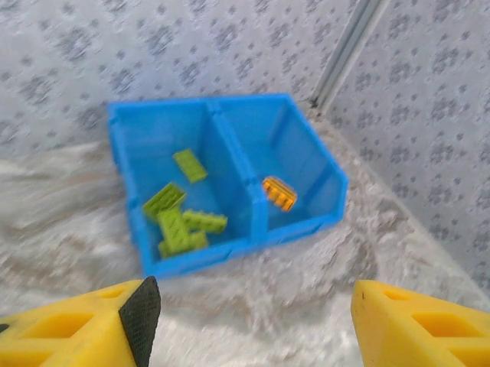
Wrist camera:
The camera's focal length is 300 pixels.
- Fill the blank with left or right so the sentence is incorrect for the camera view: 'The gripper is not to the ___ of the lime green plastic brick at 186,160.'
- Right.
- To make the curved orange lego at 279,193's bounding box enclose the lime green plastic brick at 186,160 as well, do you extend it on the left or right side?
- Left.
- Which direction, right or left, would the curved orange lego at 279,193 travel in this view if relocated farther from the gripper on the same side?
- Right.
